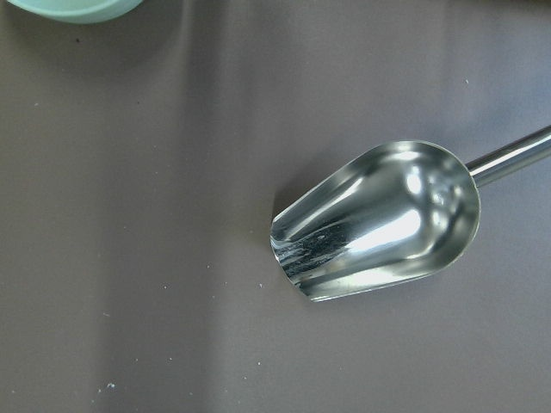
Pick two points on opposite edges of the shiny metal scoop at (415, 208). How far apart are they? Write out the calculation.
Real size ≈ 9.6 cm
Edge pixels: (399, 141), (432, 273)
Size in the image = √((432 − 399)² + (273 − 141)²) = 136 px
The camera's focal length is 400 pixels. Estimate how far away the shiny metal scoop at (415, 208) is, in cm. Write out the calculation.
Distance from the camera = focal length × real size / size in the image = 400 × 9.6 / 136 = 28.2 cm
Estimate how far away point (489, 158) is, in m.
0.267
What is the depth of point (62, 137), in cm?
30.5
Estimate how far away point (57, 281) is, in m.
0.310
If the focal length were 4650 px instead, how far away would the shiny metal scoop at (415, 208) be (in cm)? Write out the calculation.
Distance from the camera = focal length × real size / size in the image = 4650 × 9.6 / 136 = 328.2 cm
